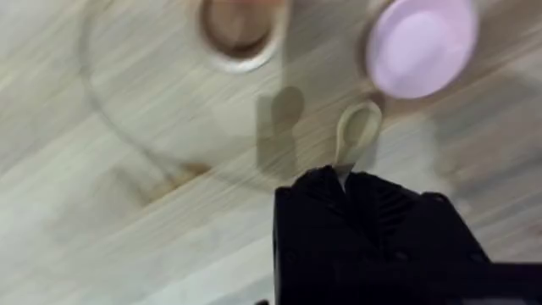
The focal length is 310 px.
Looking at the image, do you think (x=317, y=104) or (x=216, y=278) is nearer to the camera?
(x=317, y=104)

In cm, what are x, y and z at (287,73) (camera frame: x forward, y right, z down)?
(24.6, 1.5, -6.6)

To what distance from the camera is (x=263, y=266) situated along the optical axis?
0.33m

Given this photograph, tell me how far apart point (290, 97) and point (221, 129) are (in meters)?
0.06

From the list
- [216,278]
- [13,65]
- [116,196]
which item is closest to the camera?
[13,65]

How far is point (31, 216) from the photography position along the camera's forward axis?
28.9cm

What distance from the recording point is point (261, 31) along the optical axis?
0.747 ft

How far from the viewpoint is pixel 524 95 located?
10.41 inches

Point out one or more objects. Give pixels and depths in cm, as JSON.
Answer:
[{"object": "brown wooden cup", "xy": [240, 30], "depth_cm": 22.6}, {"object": "pink plate", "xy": [421, 44], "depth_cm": 23.7}, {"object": "small wooden spoon", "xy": [358, 128], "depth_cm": 18.9}]

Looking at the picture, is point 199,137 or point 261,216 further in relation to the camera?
point 261,216

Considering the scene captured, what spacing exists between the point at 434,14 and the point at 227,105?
6.72 inches

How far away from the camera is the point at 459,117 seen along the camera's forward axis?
0.27 m

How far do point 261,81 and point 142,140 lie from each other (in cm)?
11.3

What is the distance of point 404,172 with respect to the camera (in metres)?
0.29

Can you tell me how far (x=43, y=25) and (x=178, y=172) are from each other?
0.481 feet

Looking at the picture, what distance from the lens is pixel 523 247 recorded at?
0.34m

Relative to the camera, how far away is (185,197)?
28.9 cm

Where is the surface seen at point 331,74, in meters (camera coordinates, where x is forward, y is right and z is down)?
(0.249, 0.051, -0.065)
